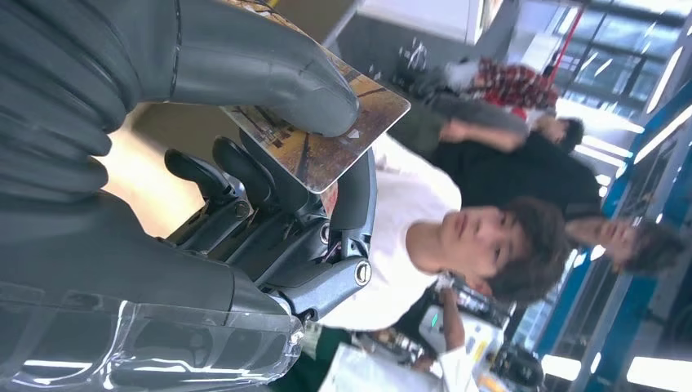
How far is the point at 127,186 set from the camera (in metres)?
0.445

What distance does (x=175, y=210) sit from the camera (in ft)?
1.731

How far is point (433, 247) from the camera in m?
0.724

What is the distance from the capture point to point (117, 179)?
42.9 cm

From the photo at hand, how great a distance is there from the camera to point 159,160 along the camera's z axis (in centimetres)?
46.8

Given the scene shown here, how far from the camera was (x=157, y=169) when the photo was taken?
471 millimetres

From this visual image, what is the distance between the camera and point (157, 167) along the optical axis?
47.0 centimetres

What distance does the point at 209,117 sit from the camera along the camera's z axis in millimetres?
332
